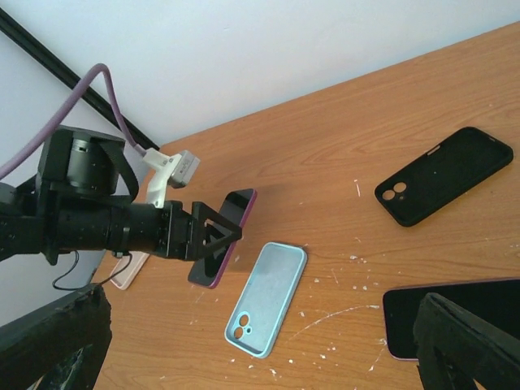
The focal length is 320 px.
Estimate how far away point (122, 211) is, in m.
0.34
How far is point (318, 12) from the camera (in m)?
0.55
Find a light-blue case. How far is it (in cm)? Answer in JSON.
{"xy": [253, 325], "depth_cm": 42.6}
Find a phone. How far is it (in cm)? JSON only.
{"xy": [493, 301], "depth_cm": 29.5}
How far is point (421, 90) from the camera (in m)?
0.51
